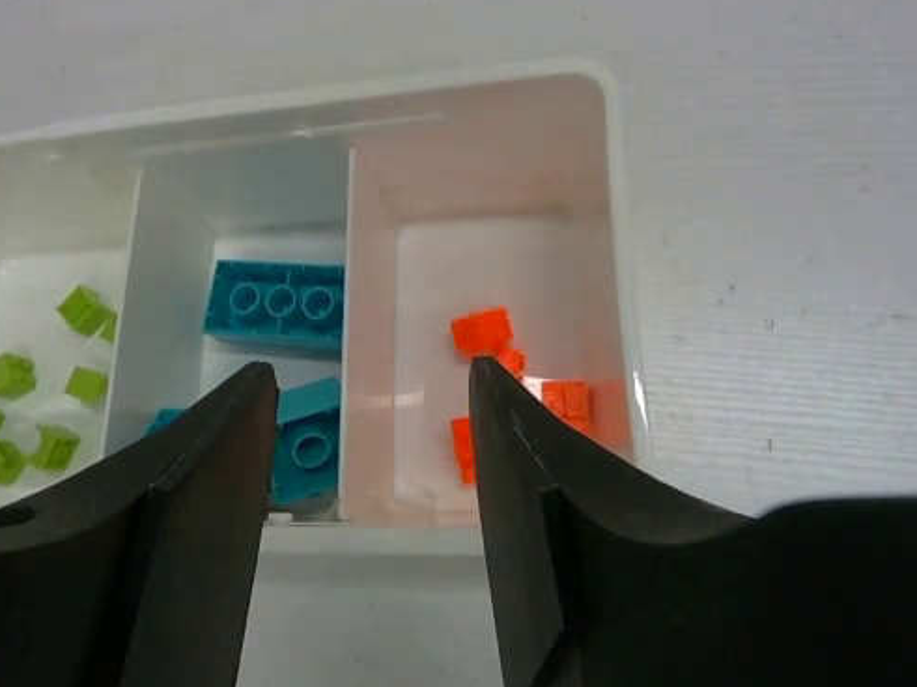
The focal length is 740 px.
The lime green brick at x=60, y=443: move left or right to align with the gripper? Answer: right
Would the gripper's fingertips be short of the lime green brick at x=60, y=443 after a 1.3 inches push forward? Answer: Yes
